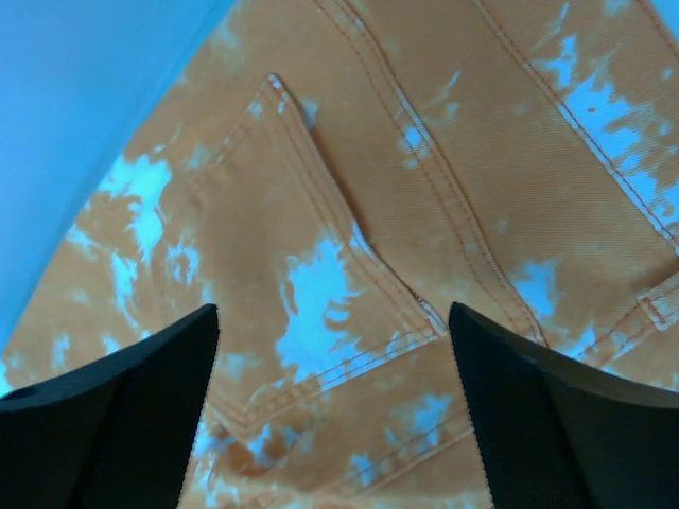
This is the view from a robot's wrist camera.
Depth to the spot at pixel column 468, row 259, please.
approx. 16.7 cm
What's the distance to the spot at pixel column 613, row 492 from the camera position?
approx. 6.5 cm
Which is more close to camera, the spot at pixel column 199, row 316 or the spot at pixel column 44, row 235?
the spot at pixel column 199, row 316
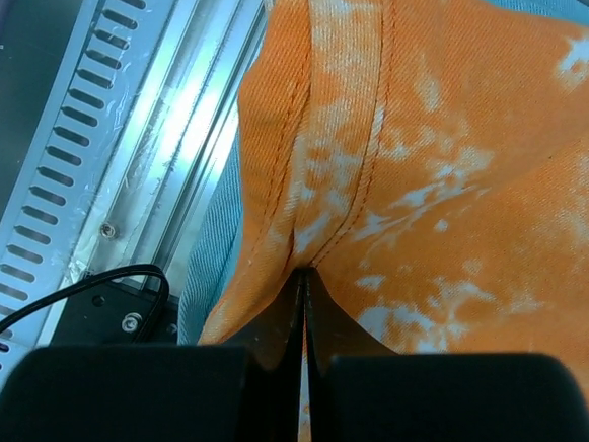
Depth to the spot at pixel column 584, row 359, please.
approx. 16.2 cm
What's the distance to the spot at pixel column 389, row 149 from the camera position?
approx. 12.5 cm
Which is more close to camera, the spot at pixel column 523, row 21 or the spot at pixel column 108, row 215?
the spot at pixel column 523, row 21
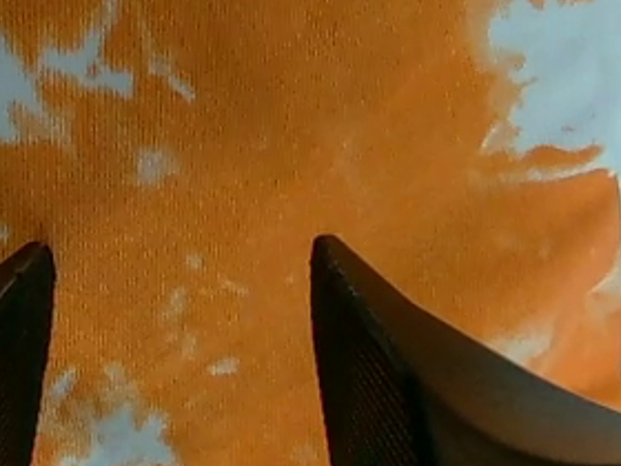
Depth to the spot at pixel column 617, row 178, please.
approx. 21.6 cm
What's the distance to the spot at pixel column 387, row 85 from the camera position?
approx. 16.2 cm
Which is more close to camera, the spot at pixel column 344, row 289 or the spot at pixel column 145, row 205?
the spot at pixel column 344, row 289
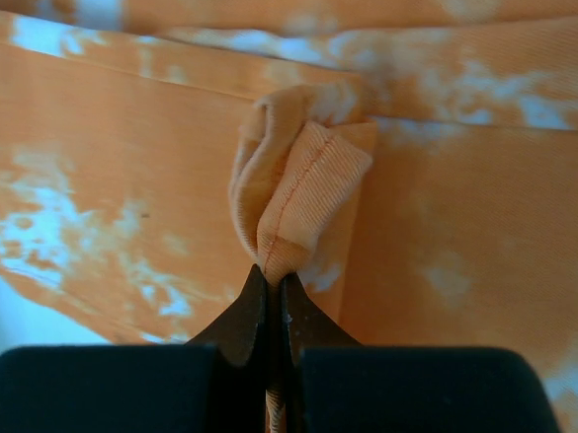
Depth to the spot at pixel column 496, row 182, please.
approx. 12.4 cm
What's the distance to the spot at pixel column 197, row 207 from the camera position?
approx. 17.4 cm
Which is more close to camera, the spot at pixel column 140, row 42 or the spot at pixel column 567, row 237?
the spot at pixel column 567, row 237
